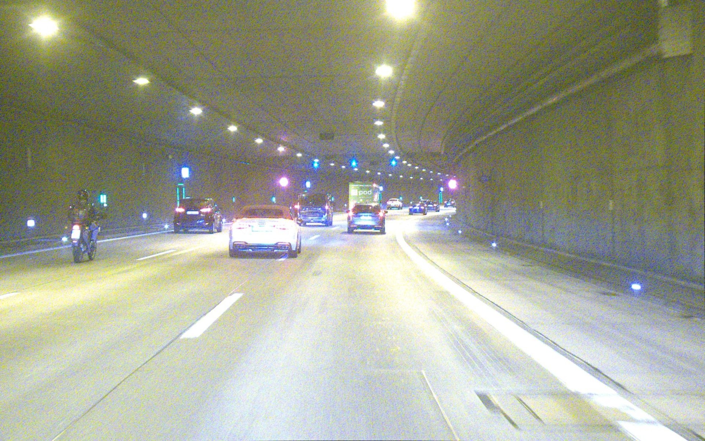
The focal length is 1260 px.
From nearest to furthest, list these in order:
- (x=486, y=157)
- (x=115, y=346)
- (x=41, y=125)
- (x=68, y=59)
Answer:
(x=115, y=346) < (x=68, y=59) < (x=41, y=125) < (x=486, y=157)

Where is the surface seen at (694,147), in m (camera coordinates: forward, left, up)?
(20.73, -5.67, 1.12)

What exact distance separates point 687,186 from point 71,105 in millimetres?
26761

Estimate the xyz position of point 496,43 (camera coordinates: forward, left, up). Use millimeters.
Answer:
(29572, -3430, 4013)

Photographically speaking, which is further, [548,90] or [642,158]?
[548,90]

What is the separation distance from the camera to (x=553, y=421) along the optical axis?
8.79 metres

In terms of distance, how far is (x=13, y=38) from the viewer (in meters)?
26.7

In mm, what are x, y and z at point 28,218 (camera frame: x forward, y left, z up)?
(39606, 10117, -70)

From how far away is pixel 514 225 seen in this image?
4722 centimetres

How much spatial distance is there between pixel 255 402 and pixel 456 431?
1773 mm

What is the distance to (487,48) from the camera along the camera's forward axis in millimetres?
30255

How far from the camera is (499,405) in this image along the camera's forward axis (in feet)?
31.4

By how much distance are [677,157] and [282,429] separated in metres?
15.0

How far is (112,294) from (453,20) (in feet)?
31.1

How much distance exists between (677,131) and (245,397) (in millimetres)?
14199

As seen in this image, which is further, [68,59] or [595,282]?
[68,59]

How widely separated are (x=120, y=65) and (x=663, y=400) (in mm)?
24663

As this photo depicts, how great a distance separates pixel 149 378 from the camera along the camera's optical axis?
416 inches

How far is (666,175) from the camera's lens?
2279 cm

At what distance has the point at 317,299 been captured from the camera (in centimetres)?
1925

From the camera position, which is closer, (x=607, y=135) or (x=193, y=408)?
(x=193, y=408)

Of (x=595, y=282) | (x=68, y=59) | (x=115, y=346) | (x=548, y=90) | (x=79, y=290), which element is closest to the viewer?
(x=115, y=346)

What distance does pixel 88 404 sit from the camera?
9.28 metres
